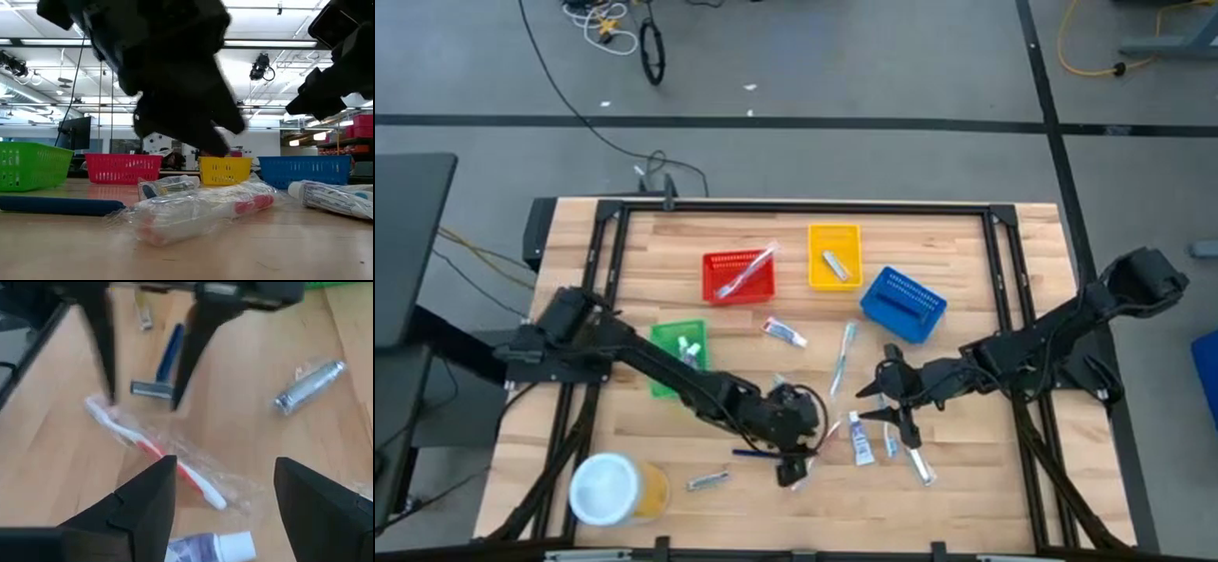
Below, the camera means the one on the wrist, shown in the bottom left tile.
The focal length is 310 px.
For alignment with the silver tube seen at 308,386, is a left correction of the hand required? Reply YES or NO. NO
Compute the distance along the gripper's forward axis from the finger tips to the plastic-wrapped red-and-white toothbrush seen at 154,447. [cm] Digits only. 12.2
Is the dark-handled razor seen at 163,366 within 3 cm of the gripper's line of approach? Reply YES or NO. NO
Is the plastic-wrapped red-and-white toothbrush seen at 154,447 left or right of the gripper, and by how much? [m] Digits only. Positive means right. -0.049
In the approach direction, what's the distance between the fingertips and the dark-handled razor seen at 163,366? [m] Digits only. 0.202
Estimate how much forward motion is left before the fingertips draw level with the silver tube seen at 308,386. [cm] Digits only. 14.7
